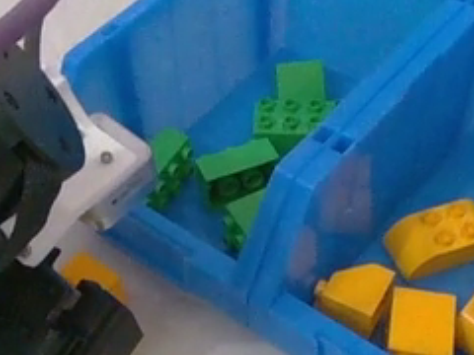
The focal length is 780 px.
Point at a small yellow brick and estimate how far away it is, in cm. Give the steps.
Position in the image: (449, 235)
Edges: (432, 207), (452, 267)
Size in the image = sqrt((452 - 432)**2 + (267 - 207)**2) = 63 px
Real size ~ 3.6 cm
Distance = focal length * real size / size in the image = 780 * 3.6 / 63 = 44.6 cm
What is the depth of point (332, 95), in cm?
53.5
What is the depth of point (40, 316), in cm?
34.1
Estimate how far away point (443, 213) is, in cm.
44.7
